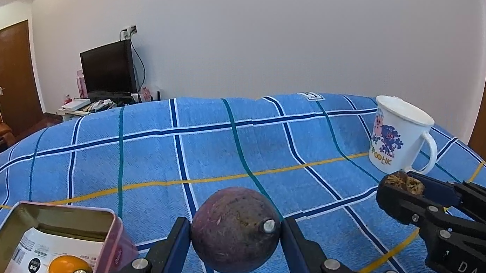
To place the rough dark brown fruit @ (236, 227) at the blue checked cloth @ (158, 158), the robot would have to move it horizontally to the left in the image.
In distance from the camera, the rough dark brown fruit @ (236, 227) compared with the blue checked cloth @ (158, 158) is closer.
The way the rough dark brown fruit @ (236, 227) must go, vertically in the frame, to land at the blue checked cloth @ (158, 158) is up.
